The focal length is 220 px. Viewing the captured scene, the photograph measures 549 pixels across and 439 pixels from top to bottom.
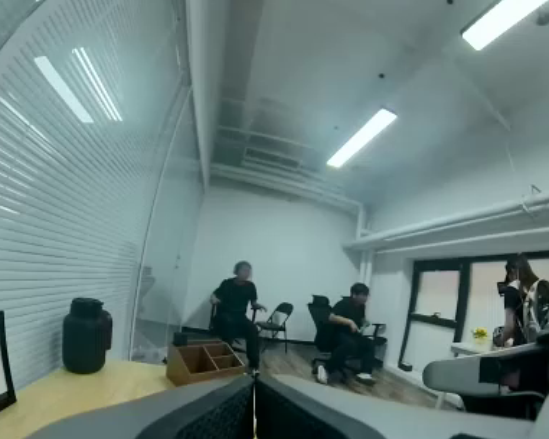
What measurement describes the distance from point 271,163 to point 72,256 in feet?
11.39

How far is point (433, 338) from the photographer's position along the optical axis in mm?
2465

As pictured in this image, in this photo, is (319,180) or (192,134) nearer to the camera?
(192,134)

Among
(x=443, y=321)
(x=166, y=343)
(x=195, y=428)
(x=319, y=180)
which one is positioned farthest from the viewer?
(x=319, y=180)

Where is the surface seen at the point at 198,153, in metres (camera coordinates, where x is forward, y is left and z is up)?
(2.439, 0.860, 0.787)

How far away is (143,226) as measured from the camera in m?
1.15

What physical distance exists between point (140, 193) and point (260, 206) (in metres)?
2.85

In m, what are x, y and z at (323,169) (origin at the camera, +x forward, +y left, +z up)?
(4.028, -0.893, 0.934)

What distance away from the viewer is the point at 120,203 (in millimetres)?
842

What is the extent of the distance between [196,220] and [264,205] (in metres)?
1.26

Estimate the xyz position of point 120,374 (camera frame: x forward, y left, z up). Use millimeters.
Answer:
(454, 469, -454)

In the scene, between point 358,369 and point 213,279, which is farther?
point 213,279

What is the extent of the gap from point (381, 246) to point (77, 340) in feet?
13.20

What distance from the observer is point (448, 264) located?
2.66 meters

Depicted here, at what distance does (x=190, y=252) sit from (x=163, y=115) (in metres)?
2.21

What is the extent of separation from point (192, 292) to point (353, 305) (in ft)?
7.82

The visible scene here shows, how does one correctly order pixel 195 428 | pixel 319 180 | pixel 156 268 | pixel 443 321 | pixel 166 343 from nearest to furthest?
1. pixel 195 428
2. pixel 156 268
3. pixel 166 343
4. pixel 443 321
5. pixel 319 180

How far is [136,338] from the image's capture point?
1.06 m

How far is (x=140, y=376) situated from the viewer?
1.592ft

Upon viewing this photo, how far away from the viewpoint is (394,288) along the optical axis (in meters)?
3.26

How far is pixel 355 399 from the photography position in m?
0.07

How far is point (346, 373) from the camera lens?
2.46 m

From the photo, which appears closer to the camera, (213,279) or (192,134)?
(192,134)
